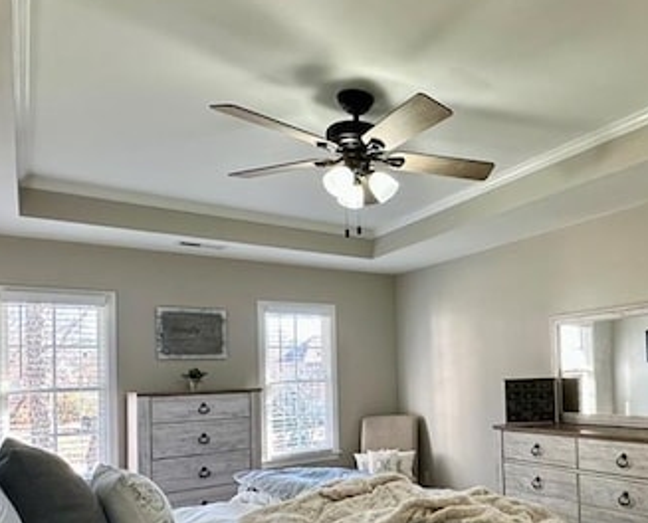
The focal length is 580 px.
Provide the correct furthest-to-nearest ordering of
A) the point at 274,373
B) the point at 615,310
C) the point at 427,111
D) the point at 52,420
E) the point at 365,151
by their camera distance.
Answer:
the point at 274,373 → the point at 52,420 → the point at 615,310 → the point at 365,151 → the point at 427,111

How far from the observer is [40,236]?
462 centimetres

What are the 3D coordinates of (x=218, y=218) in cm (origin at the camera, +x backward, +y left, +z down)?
(-467, 72, -28)

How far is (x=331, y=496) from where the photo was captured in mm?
2295

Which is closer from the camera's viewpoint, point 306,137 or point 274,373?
point 306,137

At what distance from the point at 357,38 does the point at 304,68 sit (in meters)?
0.31

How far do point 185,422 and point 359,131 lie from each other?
270 cm

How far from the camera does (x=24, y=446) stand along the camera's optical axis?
1870 millimetres

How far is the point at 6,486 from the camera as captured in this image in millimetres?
1752

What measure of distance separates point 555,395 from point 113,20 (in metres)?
3.25

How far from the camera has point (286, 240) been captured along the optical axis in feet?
16.0

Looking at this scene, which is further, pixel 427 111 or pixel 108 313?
pixel 108 313

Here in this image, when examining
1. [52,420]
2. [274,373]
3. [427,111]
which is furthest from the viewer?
[274,373]

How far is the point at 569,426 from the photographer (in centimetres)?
357

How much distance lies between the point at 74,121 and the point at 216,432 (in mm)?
2320

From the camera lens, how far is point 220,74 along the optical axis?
8.89 ft

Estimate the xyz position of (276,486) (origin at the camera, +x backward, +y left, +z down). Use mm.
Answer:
(-2712, 215, 1068)

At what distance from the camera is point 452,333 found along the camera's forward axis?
506 centimetres

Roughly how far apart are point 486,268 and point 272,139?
2.24 metres

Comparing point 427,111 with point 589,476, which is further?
point 589,476

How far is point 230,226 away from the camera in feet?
15.4

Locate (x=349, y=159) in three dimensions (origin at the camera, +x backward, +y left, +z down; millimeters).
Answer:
(-2732, -142, -437)

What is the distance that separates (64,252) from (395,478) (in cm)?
329
